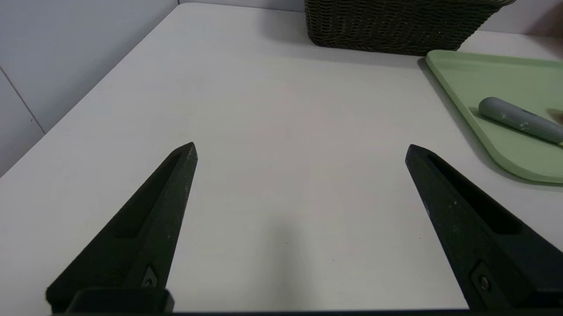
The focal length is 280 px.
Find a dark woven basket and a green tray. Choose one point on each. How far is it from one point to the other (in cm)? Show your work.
Dark woven basket: pixel (395, 26), depth: about 40.1 cm
Green tray: pixel (506, 83), depth: about 39.0 cm
Gap across the image: about 17.1 cm
Depth gap = 40.1 - 39.0 = 1.1 cm
Straight-line distance = sqrt(gap across the image^2 + depth gap^2) = sqrt(17.1^2 + 1.1^2) = 17.1 cm
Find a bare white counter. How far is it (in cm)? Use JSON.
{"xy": [272, 132], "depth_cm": 28.2}
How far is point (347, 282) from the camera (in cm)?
17.8
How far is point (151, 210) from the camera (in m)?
0.08
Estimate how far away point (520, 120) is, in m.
0.30
